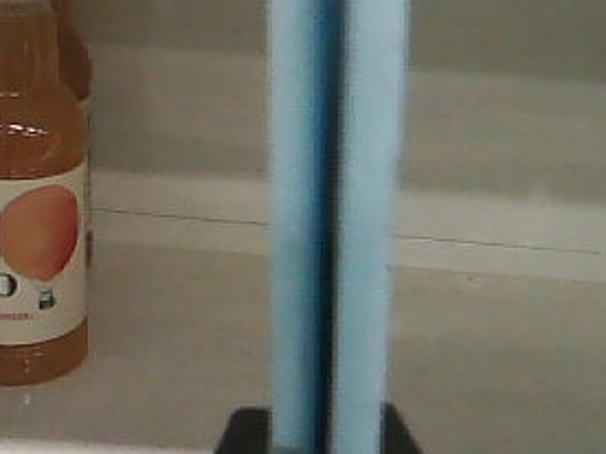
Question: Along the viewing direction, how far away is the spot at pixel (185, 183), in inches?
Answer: About 24.4 in.

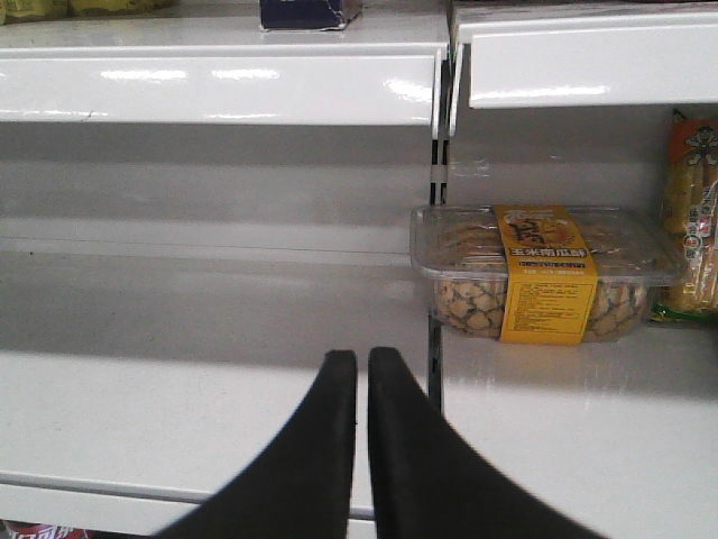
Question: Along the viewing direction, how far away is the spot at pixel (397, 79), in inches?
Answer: About 9.1 in.

